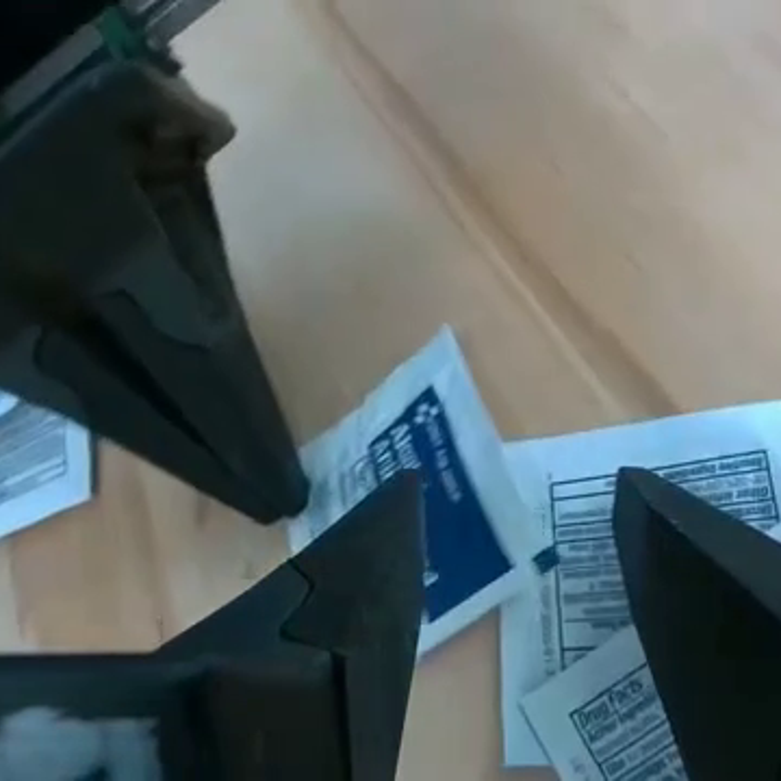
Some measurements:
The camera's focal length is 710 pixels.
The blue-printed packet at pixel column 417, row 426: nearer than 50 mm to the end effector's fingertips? yes
